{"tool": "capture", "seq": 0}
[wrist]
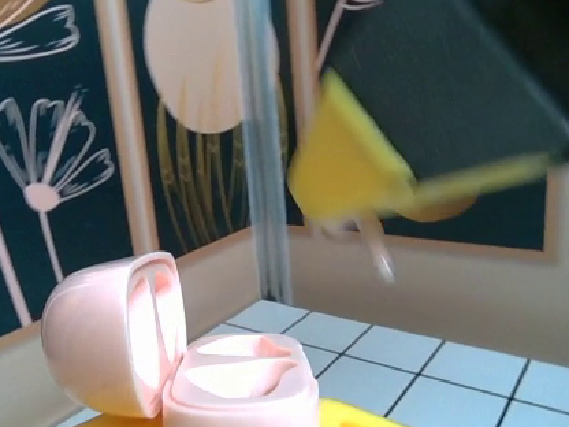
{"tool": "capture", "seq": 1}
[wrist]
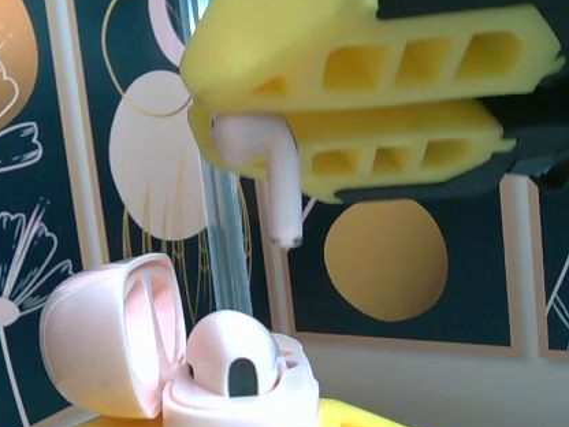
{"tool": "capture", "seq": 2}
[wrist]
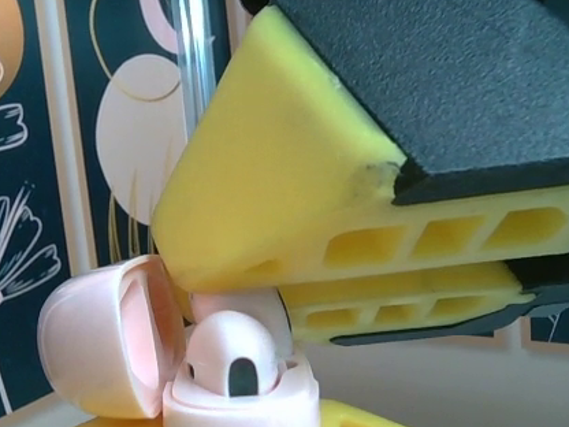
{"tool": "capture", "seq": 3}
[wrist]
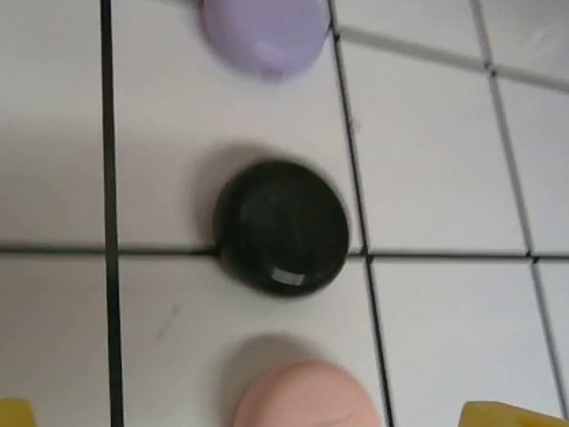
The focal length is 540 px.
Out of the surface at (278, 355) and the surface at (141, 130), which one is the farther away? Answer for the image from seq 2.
The surface at (141, 130) is the more distant one.
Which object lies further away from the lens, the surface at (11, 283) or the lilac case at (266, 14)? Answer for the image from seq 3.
The lilac case at (266, 14), I'd say.
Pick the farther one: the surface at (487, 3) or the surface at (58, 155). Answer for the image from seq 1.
The surface at (58, 155) is further away.
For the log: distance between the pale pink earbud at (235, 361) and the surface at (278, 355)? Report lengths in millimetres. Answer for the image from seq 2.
Around 13 millimetres.
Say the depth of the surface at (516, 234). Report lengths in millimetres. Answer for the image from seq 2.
About 80 millimetres.
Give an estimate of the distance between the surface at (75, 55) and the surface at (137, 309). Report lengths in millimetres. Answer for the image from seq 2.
Looks like 664 millimetres.
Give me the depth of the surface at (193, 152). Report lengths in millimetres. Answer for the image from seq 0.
I'd say 774 millimetres.
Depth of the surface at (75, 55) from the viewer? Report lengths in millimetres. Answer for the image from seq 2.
I'd say 659 millimetres.
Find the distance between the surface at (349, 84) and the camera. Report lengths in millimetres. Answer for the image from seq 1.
Somewhere near 98 millimetres.
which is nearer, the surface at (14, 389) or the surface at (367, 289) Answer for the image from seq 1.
The closer one is the surface at (14, 389).
